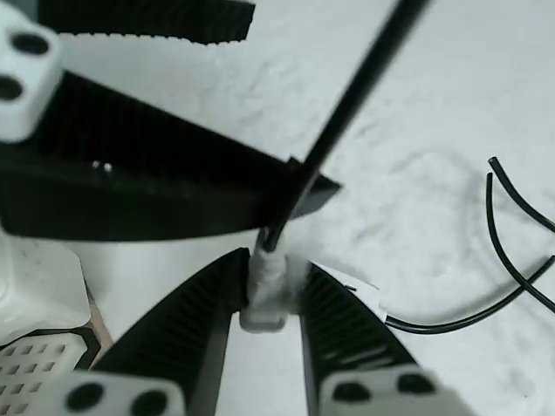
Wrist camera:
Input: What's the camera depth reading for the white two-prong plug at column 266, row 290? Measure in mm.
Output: 122 millimeters
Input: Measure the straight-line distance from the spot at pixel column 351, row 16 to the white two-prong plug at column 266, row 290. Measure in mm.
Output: 281 millimeters
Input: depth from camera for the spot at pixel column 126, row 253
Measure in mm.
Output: 243 millimeters
